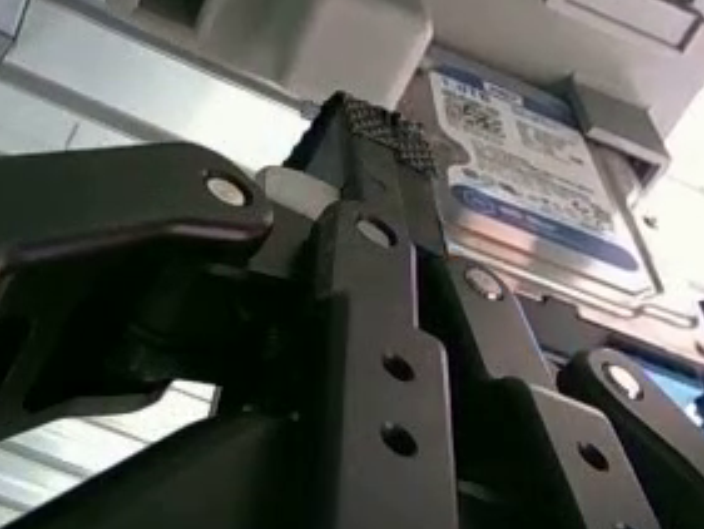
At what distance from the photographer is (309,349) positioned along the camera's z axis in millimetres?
99

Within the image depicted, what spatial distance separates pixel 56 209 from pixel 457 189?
190 millimetres

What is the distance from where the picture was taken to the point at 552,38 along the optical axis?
1.200ft

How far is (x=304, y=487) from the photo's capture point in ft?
0.259

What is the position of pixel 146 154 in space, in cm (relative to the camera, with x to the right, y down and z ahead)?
(-2.3, -1.2, 11.1)

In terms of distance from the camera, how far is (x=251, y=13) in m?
0.361

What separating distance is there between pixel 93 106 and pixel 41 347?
0.311 meters

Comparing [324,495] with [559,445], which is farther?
[559,445]

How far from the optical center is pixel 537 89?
37.0 cm

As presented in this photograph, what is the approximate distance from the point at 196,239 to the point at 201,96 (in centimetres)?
29.4

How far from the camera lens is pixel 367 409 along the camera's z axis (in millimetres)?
86

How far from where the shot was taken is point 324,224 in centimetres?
12.3

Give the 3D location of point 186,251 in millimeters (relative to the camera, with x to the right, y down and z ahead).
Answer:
(-17, -1, 104)

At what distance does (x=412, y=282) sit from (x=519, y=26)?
27.0 centimetres

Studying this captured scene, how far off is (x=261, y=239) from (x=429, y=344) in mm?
23

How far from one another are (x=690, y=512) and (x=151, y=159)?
69 mm

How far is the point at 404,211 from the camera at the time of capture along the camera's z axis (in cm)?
13.5

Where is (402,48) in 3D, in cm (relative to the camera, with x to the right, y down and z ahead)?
(1.1, -4.8, 22.1)

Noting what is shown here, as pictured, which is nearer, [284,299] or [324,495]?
[324,495]

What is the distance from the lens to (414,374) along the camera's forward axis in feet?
0.312

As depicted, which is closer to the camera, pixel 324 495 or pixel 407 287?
pixel 324 495
